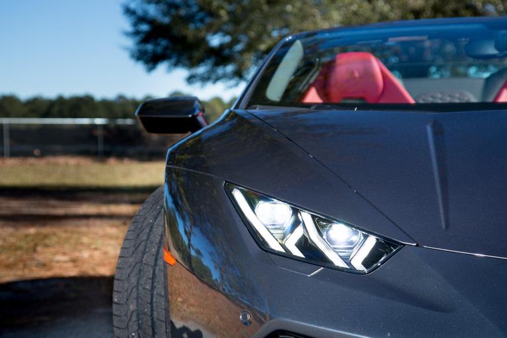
Give me the range from the camera to the headlight lens. Report lengths in m.
3.05 metres.
Does the side mirror at x=171, y=115 appear deeper in the image than the spot at x=468, y=272?
Yes.
Determine whether the spot at x=409, y=256 is positioned at a distance of less than 2 metres from the camera.
No.
Which of the red leather seat at x=356, y=82 or the spot at x=433, y=167 is the shorter distance from the camera?
The spot at x=433, y=167.
Determine whether the spot at x=278, y=72 is located at a distance greater than 10 metres from the camera.
No.
